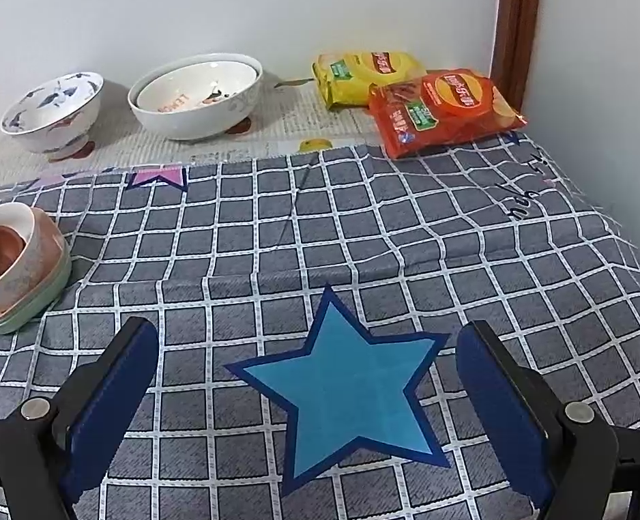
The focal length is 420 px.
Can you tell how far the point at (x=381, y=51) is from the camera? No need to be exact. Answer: Around 65 cm
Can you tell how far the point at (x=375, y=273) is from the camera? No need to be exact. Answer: Around 37 cm
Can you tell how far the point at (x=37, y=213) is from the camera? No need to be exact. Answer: Around 36 cm
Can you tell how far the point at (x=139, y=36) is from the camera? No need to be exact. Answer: Around 56 cm
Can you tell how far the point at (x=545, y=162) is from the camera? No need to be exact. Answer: Around 48 cm
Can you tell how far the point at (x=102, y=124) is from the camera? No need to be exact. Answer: Around 60 cm
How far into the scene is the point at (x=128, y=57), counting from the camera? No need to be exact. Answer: Around 58 cm
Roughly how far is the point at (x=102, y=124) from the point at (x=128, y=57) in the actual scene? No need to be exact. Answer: Around 12 cm
